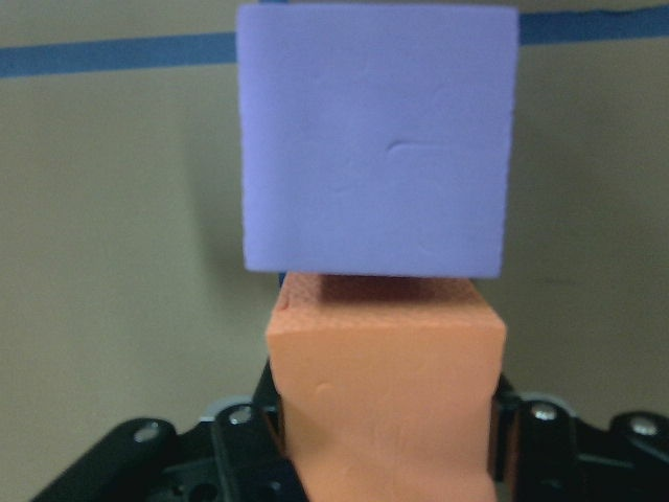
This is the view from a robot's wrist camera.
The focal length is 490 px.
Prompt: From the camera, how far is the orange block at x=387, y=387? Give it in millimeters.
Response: About 120 mm

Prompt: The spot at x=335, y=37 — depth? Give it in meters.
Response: About 0.102 m

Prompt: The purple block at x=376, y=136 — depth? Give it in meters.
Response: About 0.105 m

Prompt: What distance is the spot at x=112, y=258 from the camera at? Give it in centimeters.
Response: About 17.9 cm

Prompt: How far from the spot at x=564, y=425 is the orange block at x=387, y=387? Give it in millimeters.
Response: About 40 mm

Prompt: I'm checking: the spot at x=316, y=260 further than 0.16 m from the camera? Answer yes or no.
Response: No

